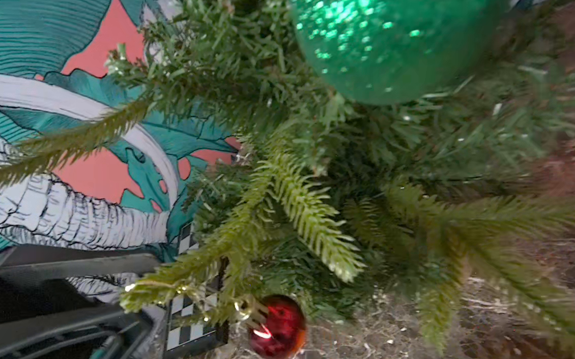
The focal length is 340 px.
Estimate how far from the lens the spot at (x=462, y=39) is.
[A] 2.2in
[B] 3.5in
[B]

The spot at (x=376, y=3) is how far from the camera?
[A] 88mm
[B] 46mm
[A]

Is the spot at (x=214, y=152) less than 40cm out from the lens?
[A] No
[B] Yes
[A]

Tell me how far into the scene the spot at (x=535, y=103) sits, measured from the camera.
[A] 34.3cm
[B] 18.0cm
[B]

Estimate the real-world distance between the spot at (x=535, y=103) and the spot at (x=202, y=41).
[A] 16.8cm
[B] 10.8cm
[A]

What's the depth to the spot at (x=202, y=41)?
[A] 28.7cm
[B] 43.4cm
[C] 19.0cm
[C]

